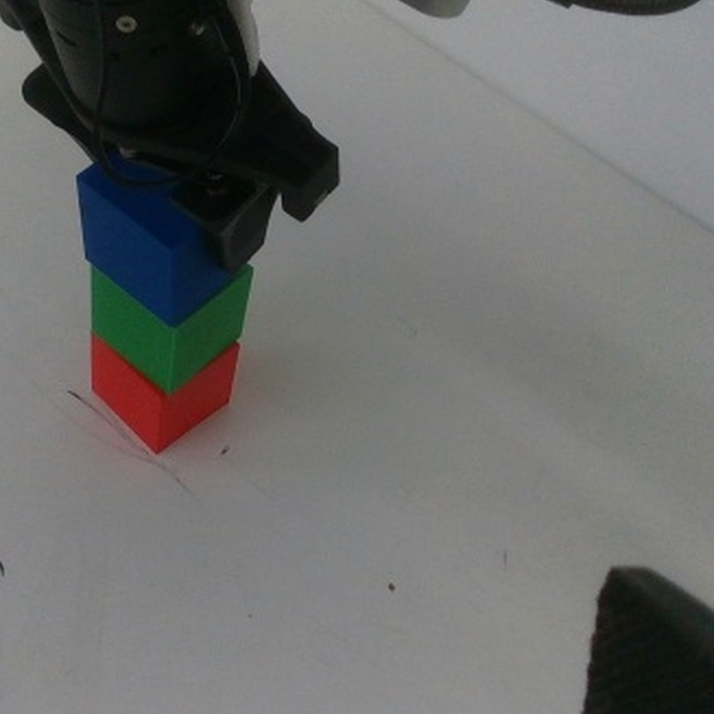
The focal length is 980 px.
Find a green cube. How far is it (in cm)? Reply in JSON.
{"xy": [169, 350], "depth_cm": 41.3}
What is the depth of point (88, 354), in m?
0.510
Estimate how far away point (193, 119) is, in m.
0.308
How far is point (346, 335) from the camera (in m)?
0.539
